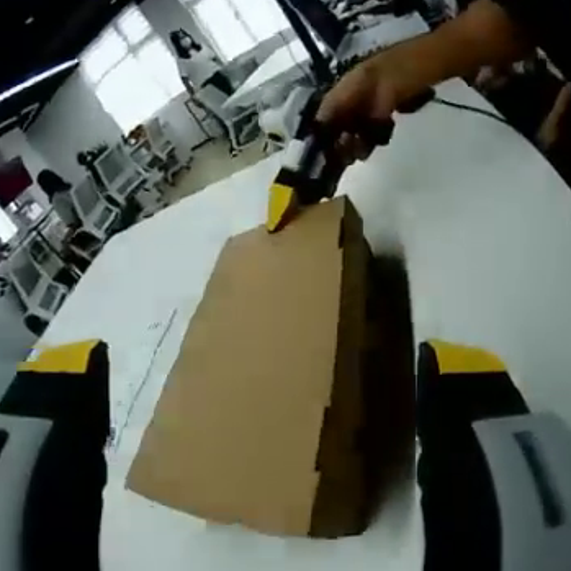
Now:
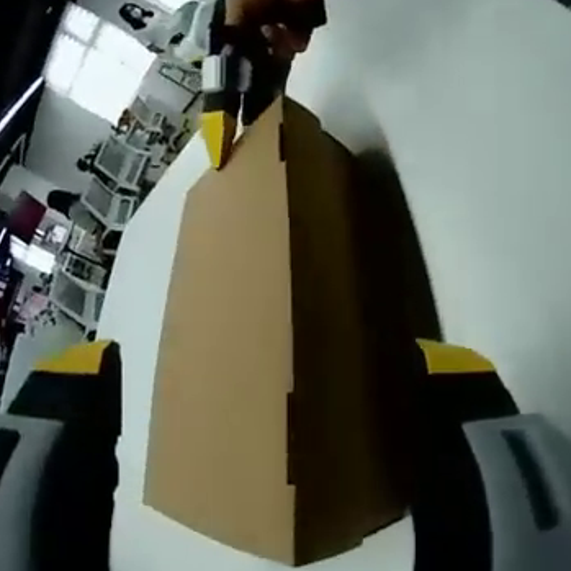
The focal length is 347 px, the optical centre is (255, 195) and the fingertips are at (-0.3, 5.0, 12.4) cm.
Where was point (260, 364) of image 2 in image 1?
[292, 392]
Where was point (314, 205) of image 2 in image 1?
[350, 289]
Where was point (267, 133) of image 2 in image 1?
[326, 220]
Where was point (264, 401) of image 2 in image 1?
[296, 415]
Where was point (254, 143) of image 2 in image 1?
[310, 222]
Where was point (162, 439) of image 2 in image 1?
[169, 438]
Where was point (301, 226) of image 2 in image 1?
[344, 299]
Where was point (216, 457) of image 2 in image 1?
[240, 453]
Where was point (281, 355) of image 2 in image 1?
[320, 386]
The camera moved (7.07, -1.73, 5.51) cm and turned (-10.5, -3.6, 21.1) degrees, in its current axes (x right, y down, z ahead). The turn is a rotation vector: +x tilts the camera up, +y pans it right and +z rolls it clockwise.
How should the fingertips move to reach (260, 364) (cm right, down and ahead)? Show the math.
Match in image 1: (292, 392)
Lens distortion: too large to triangulate
Depth by eye: about 14.8 cm
Right of the camera: about 0.2 cm
Down from the camera: about 7.8 cm
From the fingertips = (right, down, depth) - fingertips = (0.2, 7.8, 14.8) - (-0.3, 5.0, 12.4) = (0.5, 2.8, 2.4) cm
Between the fingers? no
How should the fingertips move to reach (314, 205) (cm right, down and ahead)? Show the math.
Match in image 1: (350, 289)
Lens distortion: too large to triangulate
Depth by eye: about 21.3 cm
Right of the camera = (x - centre x) * depth / focal length = (314 - 255) * 21.3 / 347 = 3.6 cm
Down from the camera = (y - centre y) * depth / focal length = (205 - 195) * 21.3 / 347 = 0.6 cm
From the fingertips = (right, down, depth) - fingertips = (3.6, 0.6, 21.3) - (-0.3, 5.0, 12.4) = (3.9, -4.4, 8.9) cm
Between the fingers? no
